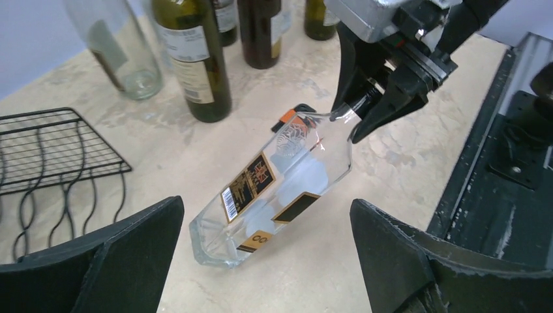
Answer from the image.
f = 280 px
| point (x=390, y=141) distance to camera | 46 centimeters |
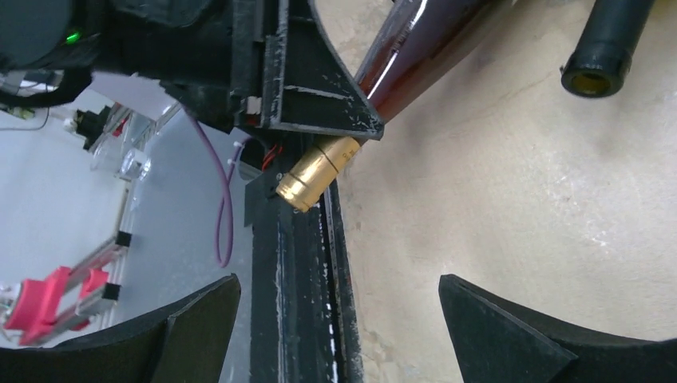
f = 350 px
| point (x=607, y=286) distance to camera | 20 centimeters |
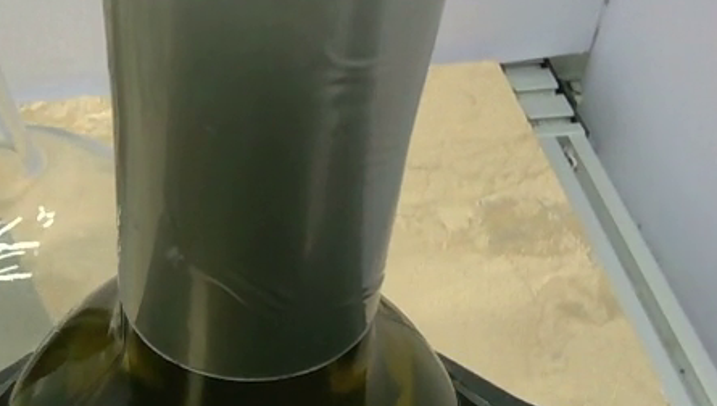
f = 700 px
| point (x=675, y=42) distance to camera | 41 centimeters |
